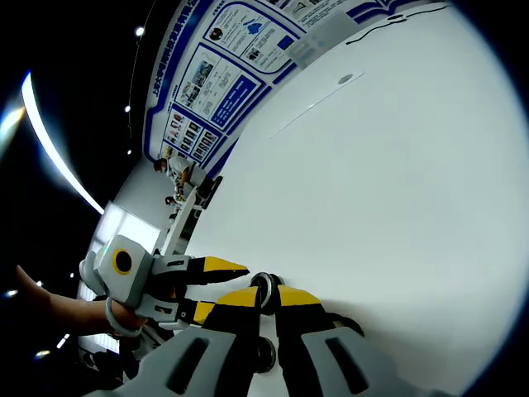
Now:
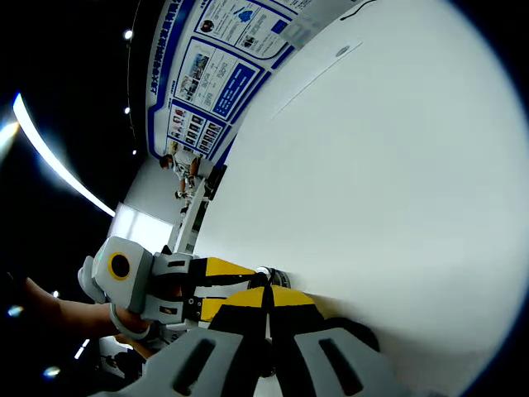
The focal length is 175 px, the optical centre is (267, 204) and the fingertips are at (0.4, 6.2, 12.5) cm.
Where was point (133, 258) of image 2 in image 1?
[135, 256]
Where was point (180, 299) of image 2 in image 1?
[175, 301]
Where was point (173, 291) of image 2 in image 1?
[168, 292]
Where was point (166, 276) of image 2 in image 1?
[165, 275]
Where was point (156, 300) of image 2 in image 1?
[152, 299]
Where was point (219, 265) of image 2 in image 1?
[217, 263]
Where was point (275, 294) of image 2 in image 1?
[281, 294]
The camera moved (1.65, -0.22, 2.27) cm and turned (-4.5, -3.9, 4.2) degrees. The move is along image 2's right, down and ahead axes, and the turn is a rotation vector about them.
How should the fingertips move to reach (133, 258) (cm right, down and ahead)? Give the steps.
In image 1: (135, 256)
Lens distortion: too large to triangulate
Depth by eye: about 13.4 cm
Right of the camera: about -13.8 cm
Down from the camera: about 5.5 cm
Offset = (right, down, depth) - fingertips = (-13.8, 5.5, 13.4) - (0.4, 6.2, 12.5) = (-14.2, -0.7, 0.9) cm
If I closed now, would that point be between the fingertips? no
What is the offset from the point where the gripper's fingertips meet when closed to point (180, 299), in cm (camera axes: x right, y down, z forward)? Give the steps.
In image 1: (175, 301)
Lens distortion: too large to triangulate
Depth by eye: about 13.5 cm
Right of the camera: about -8.4 cm
Down from the camera: about 9.2 cm
Offset = (right, down, depth) - fingertips = (-8.4, 9.2, 13.5) - (0.4, 6.2, 12.5) = (-8.8, 3.0, 1.0) cm
If I closed now, would that point be between the fingertips? no
